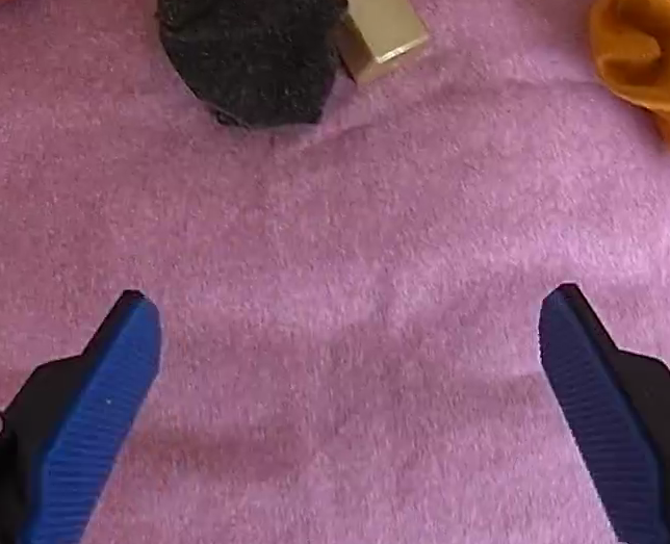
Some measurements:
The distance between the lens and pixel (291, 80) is 8 inches.
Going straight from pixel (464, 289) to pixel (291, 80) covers 4 inches.
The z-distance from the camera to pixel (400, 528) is 9 inches.
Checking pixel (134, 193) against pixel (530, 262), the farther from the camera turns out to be pixel (530, 262).
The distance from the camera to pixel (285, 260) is 9 inches.
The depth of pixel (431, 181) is 9 inches.
